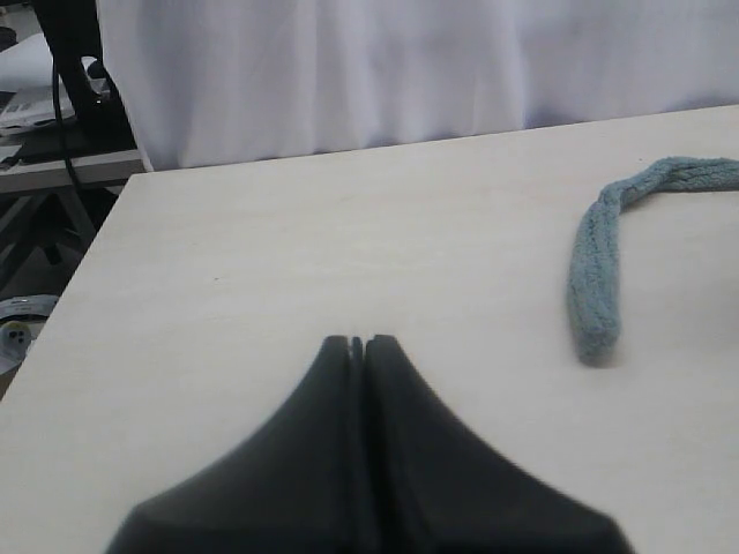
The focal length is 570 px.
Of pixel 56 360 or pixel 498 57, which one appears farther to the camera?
pixel 498 57

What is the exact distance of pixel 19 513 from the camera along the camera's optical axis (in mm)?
322

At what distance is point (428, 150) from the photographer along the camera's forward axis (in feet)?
2.204

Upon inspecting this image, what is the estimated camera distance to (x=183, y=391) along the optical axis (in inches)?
15.26

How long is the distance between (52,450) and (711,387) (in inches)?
16.01

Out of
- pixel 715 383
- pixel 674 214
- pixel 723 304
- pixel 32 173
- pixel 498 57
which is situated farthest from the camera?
pixel 32 173

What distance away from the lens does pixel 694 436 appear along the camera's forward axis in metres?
0.321

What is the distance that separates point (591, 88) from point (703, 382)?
0.433 m

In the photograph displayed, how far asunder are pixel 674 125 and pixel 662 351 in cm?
39.0

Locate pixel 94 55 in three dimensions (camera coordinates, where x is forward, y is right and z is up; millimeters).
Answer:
(877, -417, 299)

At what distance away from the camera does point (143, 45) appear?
2.033ft

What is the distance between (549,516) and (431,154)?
2.049ft

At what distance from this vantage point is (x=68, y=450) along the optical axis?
1.168 ft

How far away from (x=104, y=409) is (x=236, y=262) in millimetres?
171

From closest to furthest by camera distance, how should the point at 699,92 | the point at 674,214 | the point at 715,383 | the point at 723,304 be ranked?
1. the point at 715,383
2. the point at 723,304
3. the point at 674,214
4. the point at 699,92

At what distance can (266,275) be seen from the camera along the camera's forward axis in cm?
49.1

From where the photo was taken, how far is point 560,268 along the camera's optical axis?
1.507 ft

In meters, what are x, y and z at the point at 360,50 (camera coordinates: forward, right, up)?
(0.617, -0.007, 0.218)

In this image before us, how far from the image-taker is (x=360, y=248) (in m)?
0.512

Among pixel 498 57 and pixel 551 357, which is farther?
pixel 498 57

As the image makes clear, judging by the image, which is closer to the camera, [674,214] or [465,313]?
[465,313]

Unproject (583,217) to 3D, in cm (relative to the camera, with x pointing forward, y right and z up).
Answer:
(48.8, 18.5, 2.9)

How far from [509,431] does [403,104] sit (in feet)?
1.402
